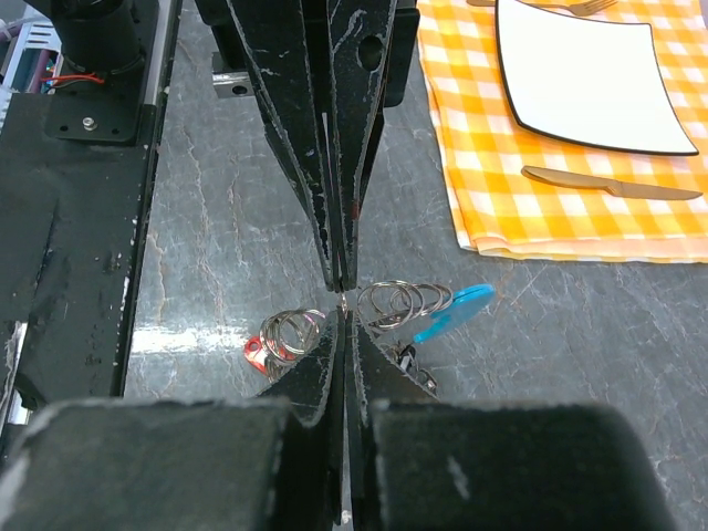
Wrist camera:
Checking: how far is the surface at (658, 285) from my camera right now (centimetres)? 41.1 centimetres
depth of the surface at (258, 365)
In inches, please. 12.4 inches
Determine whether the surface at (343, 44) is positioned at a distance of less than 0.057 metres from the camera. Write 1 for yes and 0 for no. 0
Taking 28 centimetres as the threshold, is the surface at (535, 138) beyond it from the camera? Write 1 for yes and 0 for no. 1
